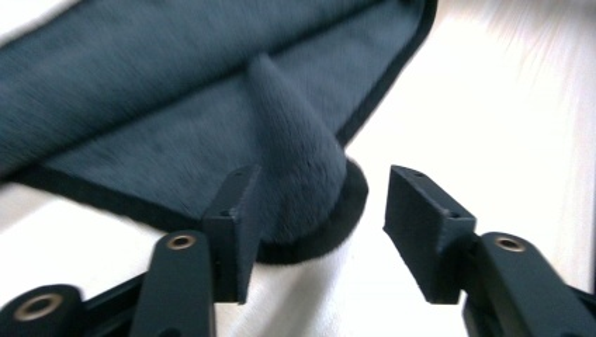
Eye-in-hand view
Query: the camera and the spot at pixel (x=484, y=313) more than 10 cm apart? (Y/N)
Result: N.
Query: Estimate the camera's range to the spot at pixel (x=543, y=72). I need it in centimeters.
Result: 24.0 cm.
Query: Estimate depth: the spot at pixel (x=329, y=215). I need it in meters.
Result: 0.143 m.
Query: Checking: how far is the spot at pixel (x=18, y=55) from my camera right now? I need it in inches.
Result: 6.1 in.
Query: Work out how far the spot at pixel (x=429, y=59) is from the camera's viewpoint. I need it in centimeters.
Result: 22.4 cm.
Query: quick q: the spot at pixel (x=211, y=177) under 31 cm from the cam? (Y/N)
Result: Y.
